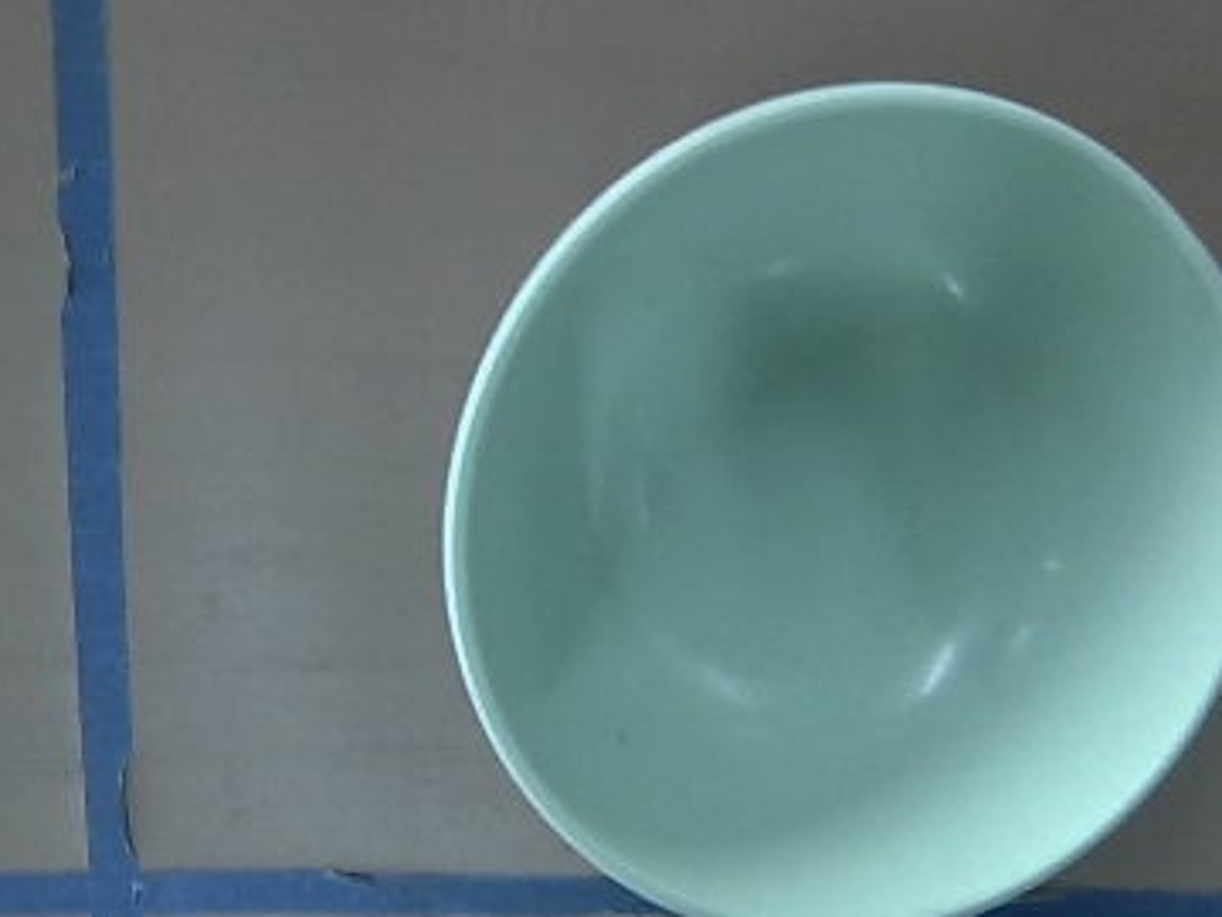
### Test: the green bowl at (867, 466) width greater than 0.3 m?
no

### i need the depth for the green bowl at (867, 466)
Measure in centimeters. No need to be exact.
31 cm from the camera.

